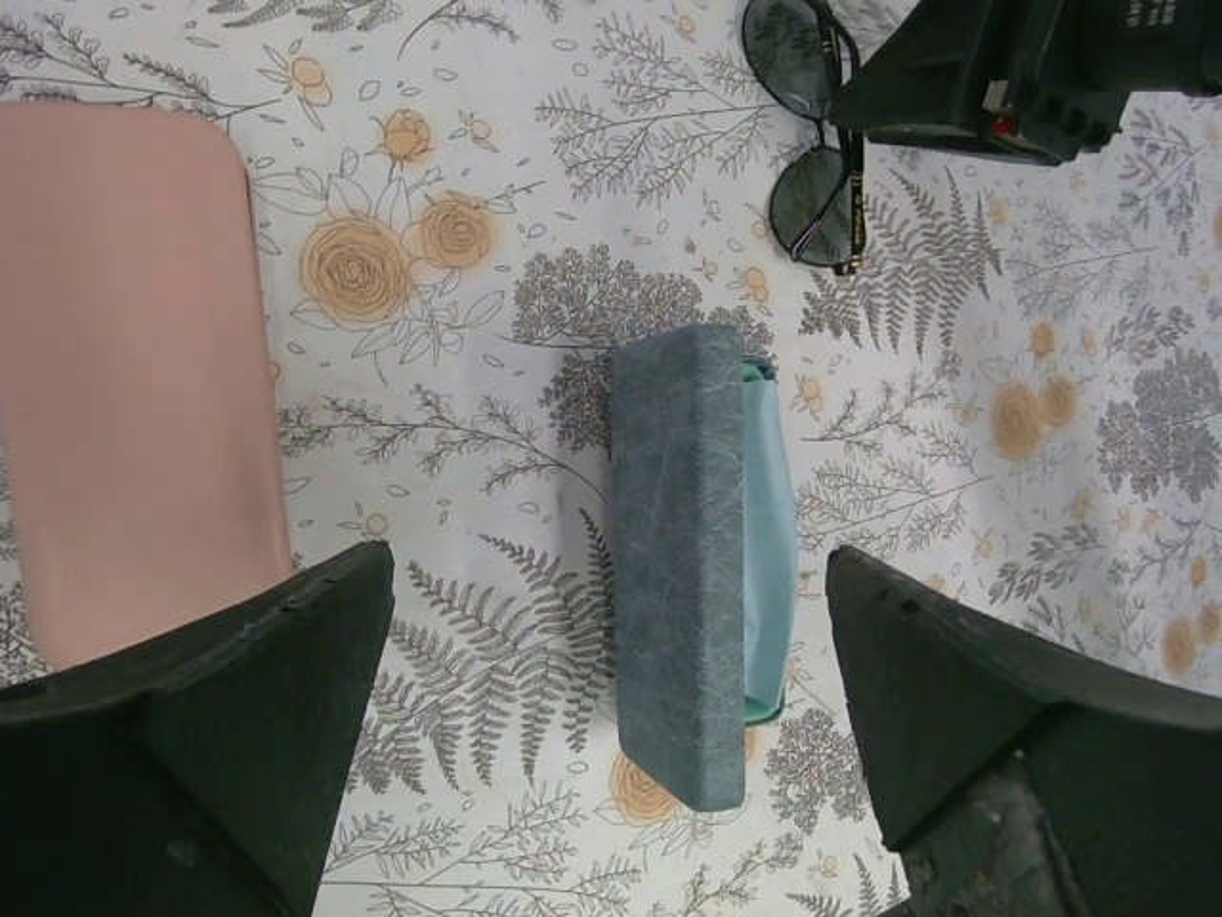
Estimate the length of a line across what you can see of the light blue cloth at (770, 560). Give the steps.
True size ≈ 15.7 cm
Edge pixels: (768, 365), (772, 717)
Size in pixels = √((772 − 768)² + (717 − 365)²) = 352 px
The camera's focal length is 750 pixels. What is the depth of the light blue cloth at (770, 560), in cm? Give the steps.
Distance from the camera = focal length × true size ÷ size in pixels = 750 × 15.7 ÷ 352 = 33.5 cm
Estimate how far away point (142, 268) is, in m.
0.215
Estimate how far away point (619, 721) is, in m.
0.291
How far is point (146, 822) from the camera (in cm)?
7.3
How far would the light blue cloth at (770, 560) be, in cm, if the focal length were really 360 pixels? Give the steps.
Distance from the camera = focal length × true size ÷ size in pixels = 360 × 15.7 ÷ 352 = 16.1 cm
